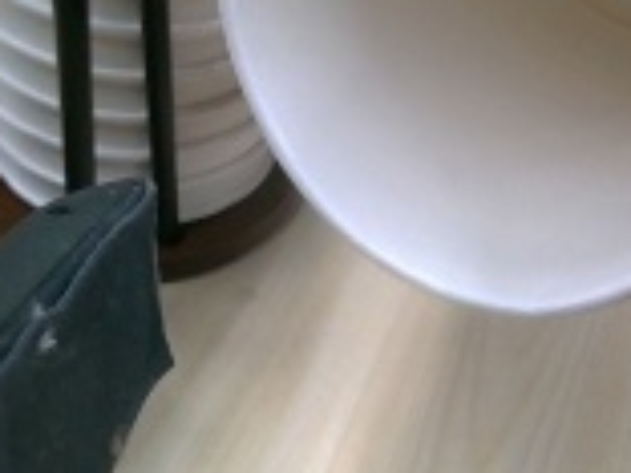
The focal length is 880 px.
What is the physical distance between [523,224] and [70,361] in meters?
0.085

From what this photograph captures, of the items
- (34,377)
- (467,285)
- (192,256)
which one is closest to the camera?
(34,377)

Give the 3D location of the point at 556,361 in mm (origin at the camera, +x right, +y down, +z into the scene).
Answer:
(73, 38, 264)

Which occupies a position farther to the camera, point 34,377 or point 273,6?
point 273,6

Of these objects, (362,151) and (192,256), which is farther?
(192,256)

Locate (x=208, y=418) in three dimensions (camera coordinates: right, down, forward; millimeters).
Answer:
(-27, 47, 237)

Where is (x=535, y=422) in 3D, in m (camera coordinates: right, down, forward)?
(0.063, 0.053, 0.249)

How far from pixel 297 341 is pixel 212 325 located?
0.080 feet

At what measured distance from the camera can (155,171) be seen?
0.776 feet

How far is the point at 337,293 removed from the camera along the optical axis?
0.887 ft

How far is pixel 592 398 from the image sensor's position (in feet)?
0.843

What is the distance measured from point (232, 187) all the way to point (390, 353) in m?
0.067

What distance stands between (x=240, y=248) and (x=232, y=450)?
0.064 meters

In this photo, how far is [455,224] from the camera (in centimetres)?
14.5

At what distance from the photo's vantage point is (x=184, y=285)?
0.264 meters

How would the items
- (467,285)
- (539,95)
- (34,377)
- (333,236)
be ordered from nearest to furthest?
(34,377) < (467,285) < (539,95) < (333,236)

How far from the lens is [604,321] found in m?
0.278

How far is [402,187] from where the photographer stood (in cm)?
14.8

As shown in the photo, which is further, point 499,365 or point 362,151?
point 499,365

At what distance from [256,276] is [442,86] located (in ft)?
0.402

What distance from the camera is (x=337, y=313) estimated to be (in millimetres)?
265

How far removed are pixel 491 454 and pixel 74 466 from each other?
17.6 centimetres

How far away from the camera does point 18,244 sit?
0.285ft
